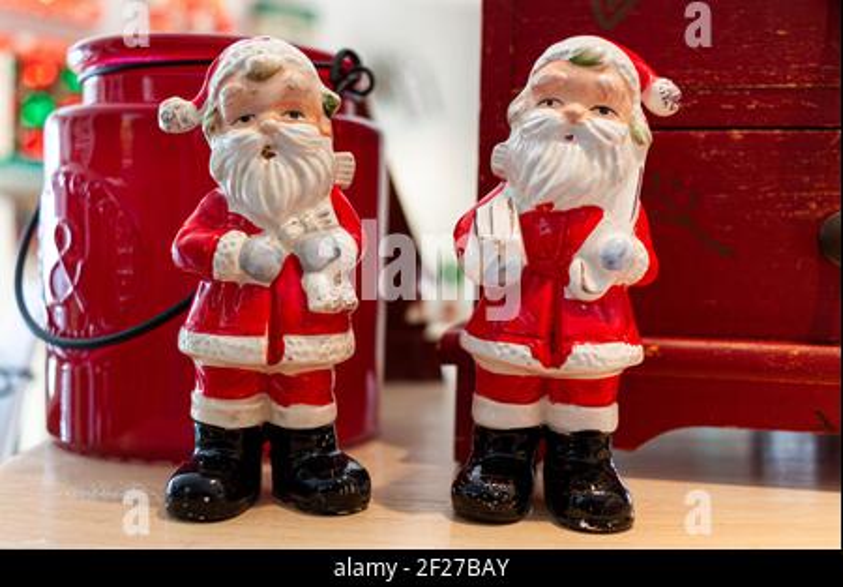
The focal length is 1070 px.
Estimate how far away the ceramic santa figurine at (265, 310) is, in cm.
27.7
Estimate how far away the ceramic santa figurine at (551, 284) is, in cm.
27.6
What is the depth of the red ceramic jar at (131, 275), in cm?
33.5
